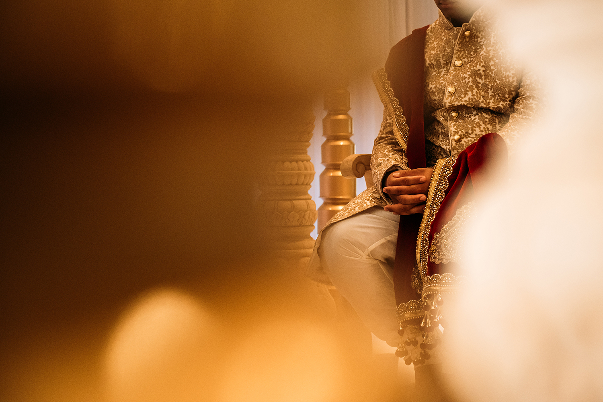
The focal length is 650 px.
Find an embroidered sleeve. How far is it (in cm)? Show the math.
Position in the image: (386, 154)
Endpoints: (384, 198), (388, 109)
Span in pixels = sqrt((388 - 384)^2 + (198 - 109)^2) = 89 px
Real span ≈ 27.0 cm
Distance from the camera = focal length * real span / span in pixels = 650 * 27.0 / 89 = 197.2 cm
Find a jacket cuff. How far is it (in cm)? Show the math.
Position in the image: (384, 180)
Endpoints: (382, 197), (395, 164)
Span in pixels = sqrt((395 - 382)^2 + (197 - 164)^2) = 35 px
Real span ≈ 10.4 cm
Distance from the camera = focal length * real span / span in pixels = 650 * 10.4 / 35 = 193.1 cm
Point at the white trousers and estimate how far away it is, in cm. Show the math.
Position in the image: (365, 267)
Endpoints: (354, 215), (390, 345)
Span in pixels = sqrt((390 - 354)^2 + (345 - 215)^2) = 135 px
Real span ≈ 38.6 cm
Distance from the camera = focal length * real span / span in pixels = 650 * 38.6 / 135 = 185.9 cm
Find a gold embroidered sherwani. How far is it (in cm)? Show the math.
Position in the image: (450, 104)
Endpoints: (307, 273), (503, 41)
Span in pixels = sqrt((503 - 307)^2 + (273 - 41)^2) = 304 px
Real span ≈ 86.9 cm
Distance from the camera = focal length * real span / span in pixels = 650 * 86.9 / 304 = 185.8 cm
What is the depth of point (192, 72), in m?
1.39
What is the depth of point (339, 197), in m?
2.65
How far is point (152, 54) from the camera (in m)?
1.37
